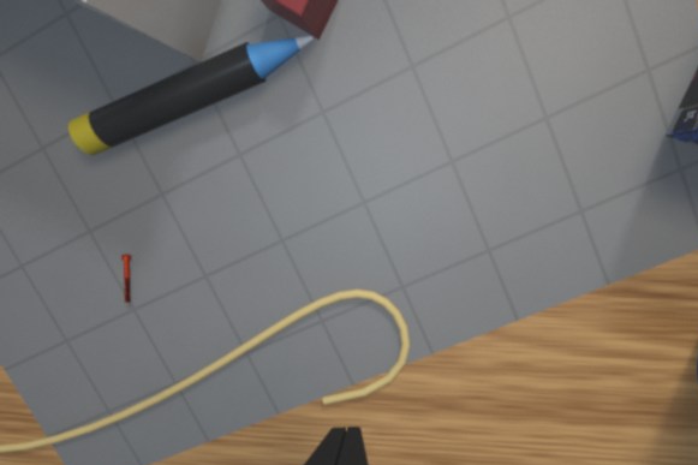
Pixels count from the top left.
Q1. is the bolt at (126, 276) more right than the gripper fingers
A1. No

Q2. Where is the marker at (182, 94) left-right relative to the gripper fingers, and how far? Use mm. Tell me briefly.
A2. Best guess: 79 mm left.

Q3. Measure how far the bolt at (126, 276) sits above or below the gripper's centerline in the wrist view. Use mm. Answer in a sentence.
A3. I'd say 40 mm up.

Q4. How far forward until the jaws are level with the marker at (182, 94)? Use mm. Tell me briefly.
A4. The marker at (182, 94): 72 mm.

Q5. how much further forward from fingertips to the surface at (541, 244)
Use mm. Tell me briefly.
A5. Around 85 mm forward.

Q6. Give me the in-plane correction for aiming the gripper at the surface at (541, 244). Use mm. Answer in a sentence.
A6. Move the gripper 85 mm right and 57 mm up.

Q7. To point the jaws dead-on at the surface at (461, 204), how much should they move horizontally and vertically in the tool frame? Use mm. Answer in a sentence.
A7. Adjust 47 mm right and 76 mm up.

